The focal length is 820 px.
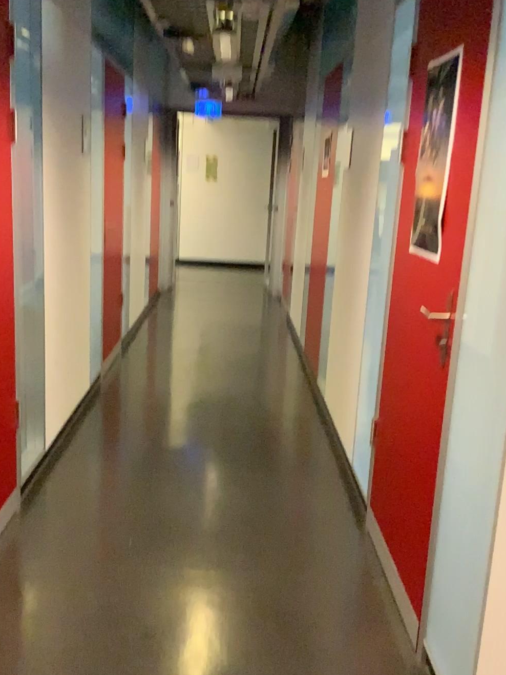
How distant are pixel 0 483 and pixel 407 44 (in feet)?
7.49

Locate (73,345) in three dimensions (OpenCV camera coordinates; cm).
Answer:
(-97, 4, 436)

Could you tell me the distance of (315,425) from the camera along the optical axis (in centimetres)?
474

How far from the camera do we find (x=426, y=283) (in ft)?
9.35

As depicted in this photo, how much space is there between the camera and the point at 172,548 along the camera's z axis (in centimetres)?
321

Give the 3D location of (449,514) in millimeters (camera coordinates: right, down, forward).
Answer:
(554, 498, 2307)

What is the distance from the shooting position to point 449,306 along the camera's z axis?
8.44 feet

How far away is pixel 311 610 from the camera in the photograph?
2.79 meters

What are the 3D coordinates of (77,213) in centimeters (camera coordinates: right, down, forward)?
(-92, -64, 428)

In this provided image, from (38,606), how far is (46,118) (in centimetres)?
218

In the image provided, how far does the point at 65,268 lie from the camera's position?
4.10 metres

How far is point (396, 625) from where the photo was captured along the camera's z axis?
107 inches

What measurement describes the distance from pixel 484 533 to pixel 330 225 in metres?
3.08

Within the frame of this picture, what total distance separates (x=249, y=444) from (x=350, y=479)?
2.45 ft

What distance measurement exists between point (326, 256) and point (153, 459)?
159 centimetres

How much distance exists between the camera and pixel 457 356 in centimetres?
235

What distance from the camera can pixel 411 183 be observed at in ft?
9.97
